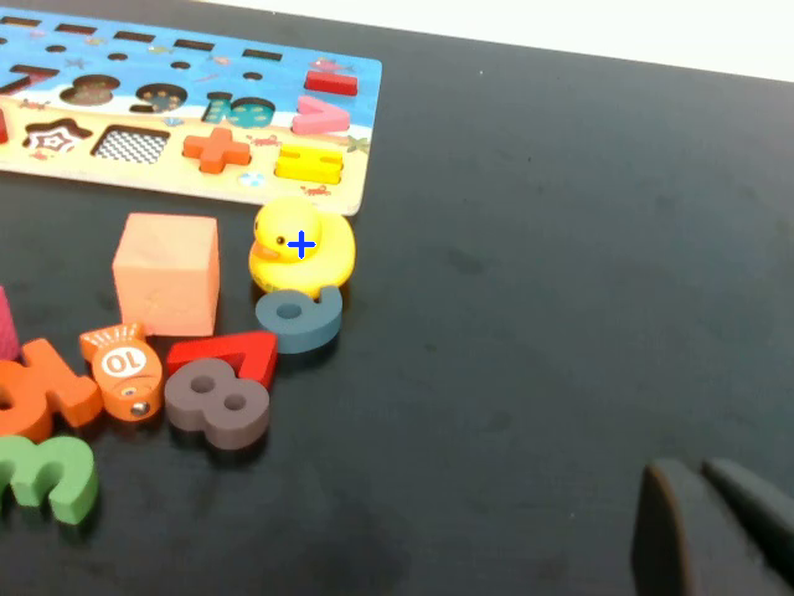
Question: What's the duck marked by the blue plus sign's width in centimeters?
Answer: Just about 3.7 cm.

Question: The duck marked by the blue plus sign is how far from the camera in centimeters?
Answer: Looks like 26.1 cm.

